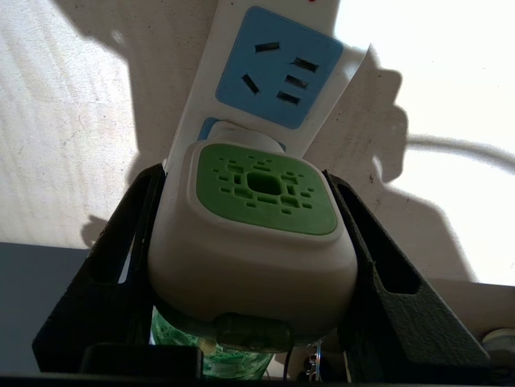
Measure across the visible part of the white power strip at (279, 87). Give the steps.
True size ≈ 5.2 cm
Edges: (200, 61), (333, 106)
Size in the image = √((333 - 200)² + (106 - 61)²) = 140 px
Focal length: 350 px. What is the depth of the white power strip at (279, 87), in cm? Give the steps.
Depth = focal length · true size / size in the image = 350 · 5.2 / 140 = 13.0 cm
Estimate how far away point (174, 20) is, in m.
0.139
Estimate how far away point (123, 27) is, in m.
0.144
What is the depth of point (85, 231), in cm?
23.9
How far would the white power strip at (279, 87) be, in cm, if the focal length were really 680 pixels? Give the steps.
Depth = focal length · true size / size in the image = 680 · 5.2 / 140 = 25.3 cm
